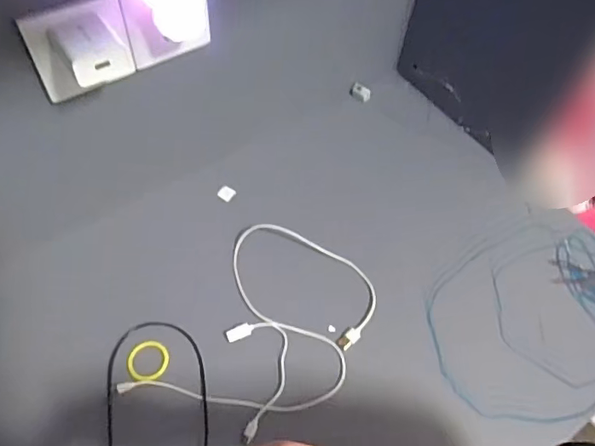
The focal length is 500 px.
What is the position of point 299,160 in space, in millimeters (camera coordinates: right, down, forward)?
(3, -91, 727)

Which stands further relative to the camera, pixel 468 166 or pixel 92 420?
pixel 468 166

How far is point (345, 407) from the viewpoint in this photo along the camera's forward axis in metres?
0.537

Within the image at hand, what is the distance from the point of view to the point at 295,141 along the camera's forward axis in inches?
28.65

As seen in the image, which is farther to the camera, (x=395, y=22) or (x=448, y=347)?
(x=395, y=22)

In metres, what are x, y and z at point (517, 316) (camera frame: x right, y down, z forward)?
(0.260, 0.110, 0.590)

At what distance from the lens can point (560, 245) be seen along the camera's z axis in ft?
2.113

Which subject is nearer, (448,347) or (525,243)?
(448,347)

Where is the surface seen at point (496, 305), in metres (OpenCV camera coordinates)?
(0.236, 0.098, 0.594)

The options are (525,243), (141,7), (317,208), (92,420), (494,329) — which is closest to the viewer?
(141,7)

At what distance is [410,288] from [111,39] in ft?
1.373

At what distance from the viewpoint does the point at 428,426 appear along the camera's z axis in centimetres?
52.5

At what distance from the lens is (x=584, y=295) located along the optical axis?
24.07 inches

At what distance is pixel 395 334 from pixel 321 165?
0.277 meters

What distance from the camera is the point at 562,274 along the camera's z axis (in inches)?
24.56

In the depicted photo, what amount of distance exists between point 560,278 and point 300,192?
35.3cm

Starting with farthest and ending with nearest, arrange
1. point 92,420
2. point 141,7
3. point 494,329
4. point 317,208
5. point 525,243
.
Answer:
1. point 317,208
2. point 525,243
3. point 494,329
4. point 92,420
5. point 141,7

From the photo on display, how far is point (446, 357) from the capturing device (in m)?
0.565

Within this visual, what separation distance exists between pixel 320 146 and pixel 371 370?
0.335 m

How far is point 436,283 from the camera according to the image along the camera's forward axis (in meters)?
0.609

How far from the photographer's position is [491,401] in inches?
21.23

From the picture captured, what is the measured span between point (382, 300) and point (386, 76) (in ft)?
1.193

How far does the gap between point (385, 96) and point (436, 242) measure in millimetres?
245
